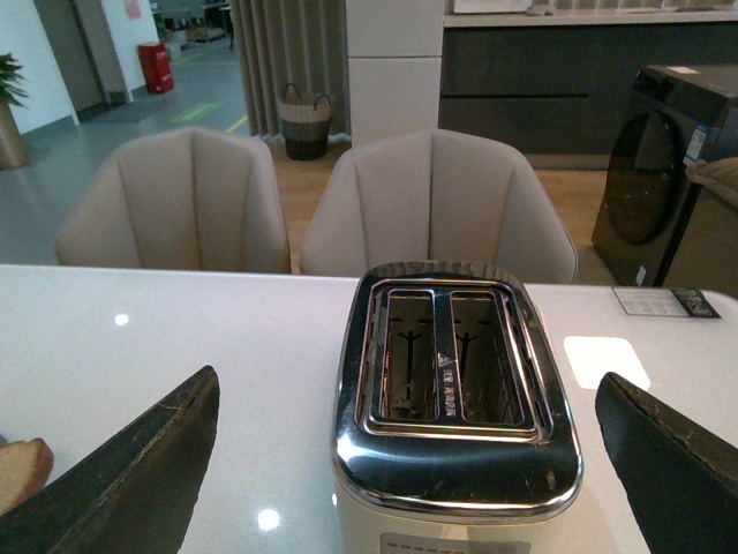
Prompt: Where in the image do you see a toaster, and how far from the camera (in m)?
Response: (456, 473), 0.255 meters

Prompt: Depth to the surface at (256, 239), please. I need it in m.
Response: ~0.915 meters

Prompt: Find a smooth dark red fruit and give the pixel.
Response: not in frame

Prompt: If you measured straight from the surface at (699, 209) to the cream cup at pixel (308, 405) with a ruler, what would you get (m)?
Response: no cream cup in view

